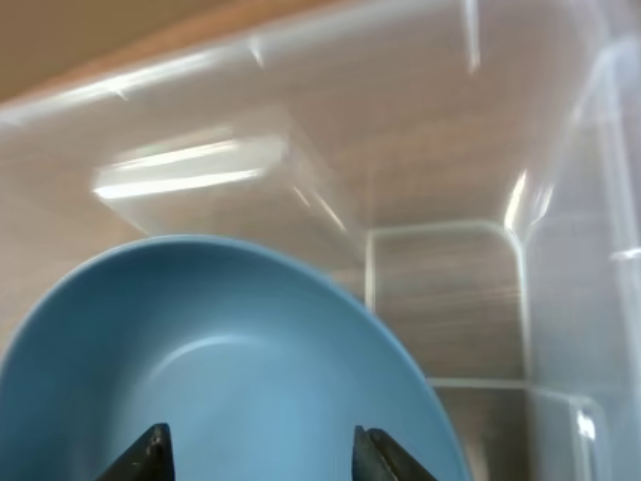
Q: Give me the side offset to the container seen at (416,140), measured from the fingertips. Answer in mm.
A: Right 49mm.
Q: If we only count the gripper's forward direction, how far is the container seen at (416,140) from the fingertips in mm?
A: ~103mm.
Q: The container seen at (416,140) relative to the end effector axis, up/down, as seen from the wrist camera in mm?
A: Up 41mm.
